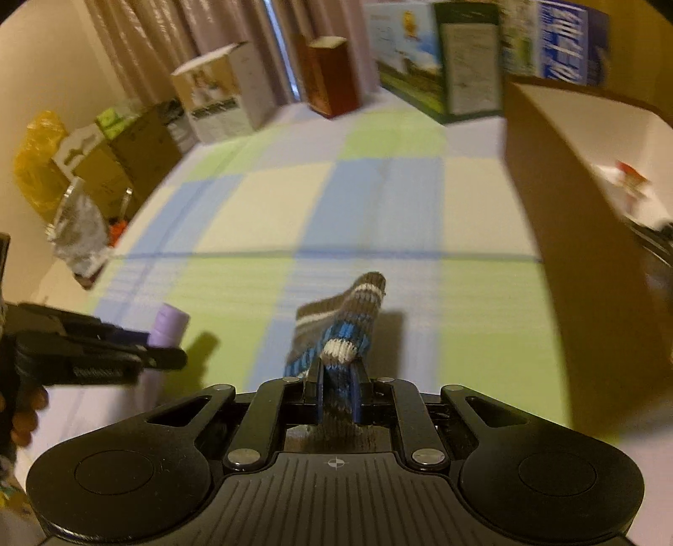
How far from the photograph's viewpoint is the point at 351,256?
0.296 meters

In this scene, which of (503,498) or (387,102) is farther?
(387,102)

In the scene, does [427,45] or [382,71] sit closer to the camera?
[427,45]

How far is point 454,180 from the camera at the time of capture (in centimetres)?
33.2

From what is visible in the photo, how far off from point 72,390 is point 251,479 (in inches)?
15.13

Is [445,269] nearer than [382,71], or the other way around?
[445,269]

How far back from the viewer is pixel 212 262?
0.341m

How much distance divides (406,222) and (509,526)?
0.296m

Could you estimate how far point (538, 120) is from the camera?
191 mm

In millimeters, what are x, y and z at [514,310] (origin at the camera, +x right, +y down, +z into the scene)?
(143, 16, 222)

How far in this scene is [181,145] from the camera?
1.237 m

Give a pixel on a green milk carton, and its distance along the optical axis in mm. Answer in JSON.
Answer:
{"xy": [442, 63], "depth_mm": 335}

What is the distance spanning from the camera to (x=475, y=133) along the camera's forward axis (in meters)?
0.390

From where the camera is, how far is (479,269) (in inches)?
10.01

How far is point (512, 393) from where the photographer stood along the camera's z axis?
0.606ft

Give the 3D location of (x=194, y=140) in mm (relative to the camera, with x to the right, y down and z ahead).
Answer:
(-678, -726, 1293)

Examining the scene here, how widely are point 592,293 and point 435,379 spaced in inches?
4.79

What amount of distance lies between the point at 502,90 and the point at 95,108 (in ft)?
6.399
